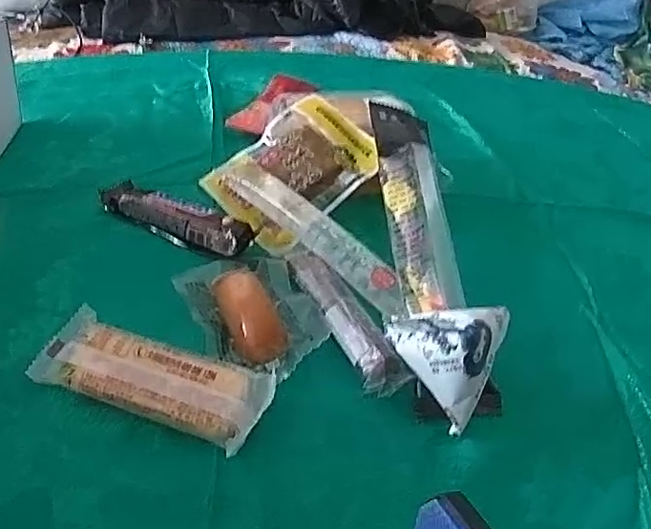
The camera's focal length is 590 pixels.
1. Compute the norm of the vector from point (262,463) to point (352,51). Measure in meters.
Somewhere around 0.861 m.
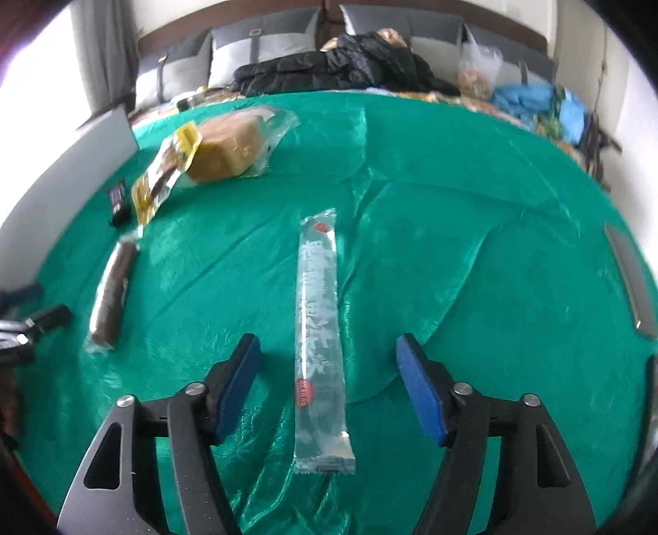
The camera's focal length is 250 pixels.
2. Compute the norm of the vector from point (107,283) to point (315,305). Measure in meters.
Somewhere around 0.151 m.
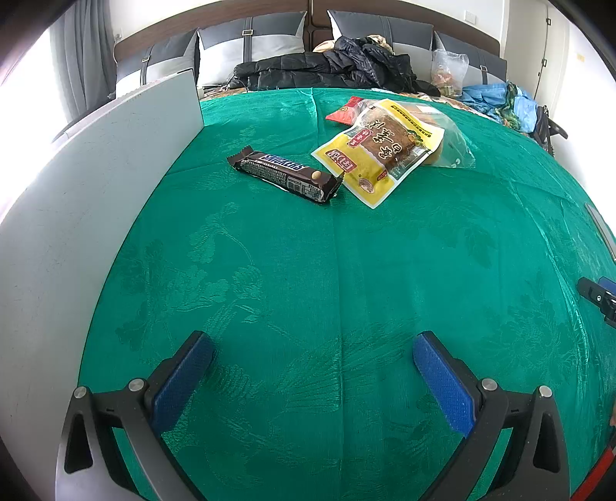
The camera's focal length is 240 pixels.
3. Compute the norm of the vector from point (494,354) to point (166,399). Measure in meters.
Somewhere around 0.158 m.
